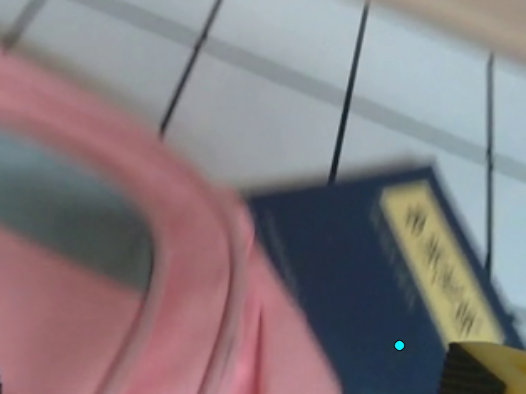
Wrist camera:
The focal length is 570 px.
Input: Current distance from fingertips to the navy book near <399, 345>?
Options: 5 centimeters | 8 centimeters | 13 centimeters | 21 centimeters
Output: 21 centimeters
